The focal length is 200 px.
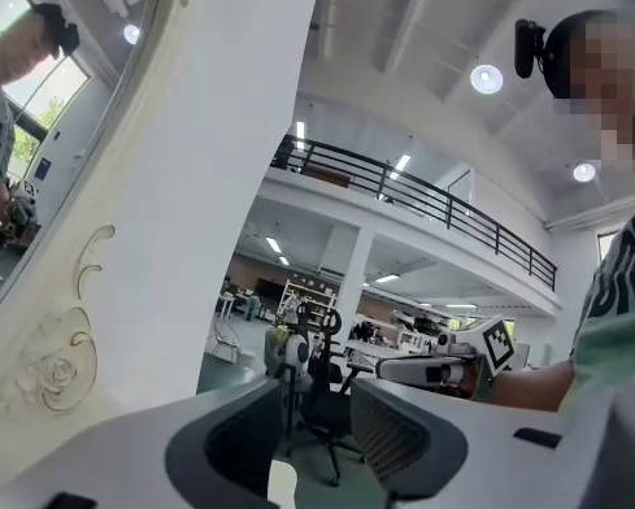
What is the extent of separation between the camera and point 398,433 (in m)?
0.051

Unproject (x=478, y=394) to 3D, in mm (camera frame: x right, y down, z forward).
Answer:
(204, 167, 165)

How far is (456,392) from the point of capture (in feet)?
0.600

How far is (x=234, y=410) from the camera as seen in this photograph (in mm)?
51

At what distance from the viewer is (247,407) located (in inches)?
2.17

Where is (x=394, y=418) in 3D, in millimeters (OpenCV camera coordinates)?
(29, 60, 55)

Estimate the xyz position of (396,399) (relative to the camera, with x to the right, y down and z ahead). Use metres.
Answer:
(0.031, 0.056, 0.061)

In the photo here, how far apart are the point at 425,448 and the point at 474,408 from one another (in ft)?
0.080

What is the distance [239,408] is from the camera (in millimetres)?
53

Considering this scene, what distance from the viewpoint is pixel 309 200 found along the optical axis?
2322 mm

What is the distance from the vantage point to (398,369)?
8.00 inches

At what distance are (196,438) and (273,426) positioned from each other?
45 mm

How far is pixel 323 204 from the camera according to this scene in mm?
2319

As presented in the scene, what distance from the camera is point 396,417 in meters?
0.054
